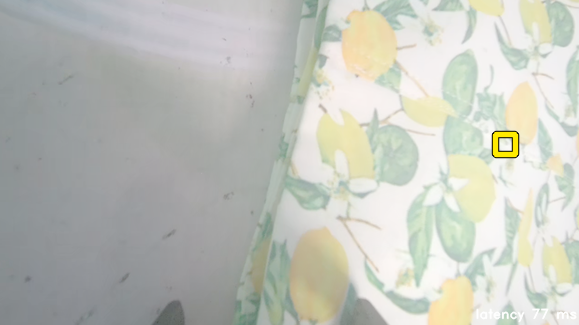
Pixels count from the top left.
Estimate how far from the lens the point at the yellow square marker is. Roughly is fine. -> around 13 cm
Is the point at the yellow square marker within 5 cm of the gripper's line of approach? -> no
